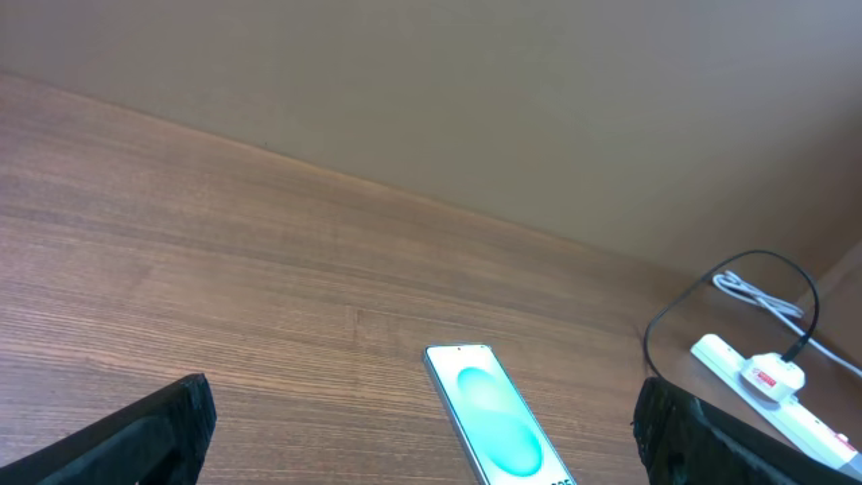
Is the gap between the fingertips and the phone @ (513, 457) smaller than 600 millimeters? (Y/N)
Y
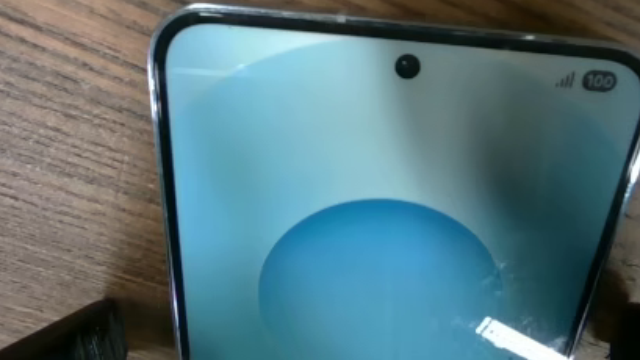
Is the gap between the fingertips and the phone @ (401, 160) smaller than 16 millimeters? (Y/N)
N
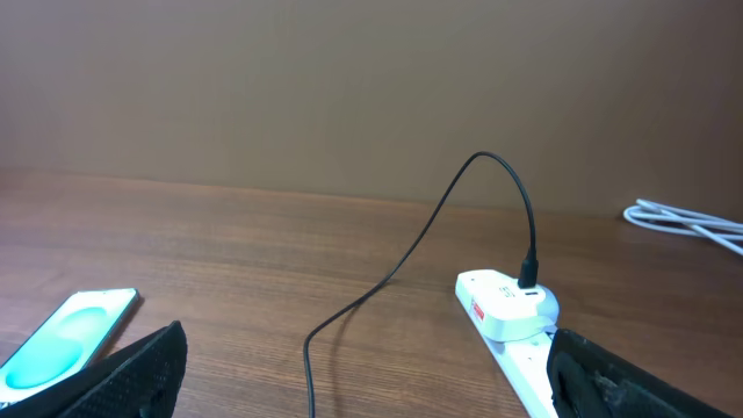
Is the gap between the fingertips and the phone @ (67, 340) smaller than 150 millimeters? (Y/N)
N
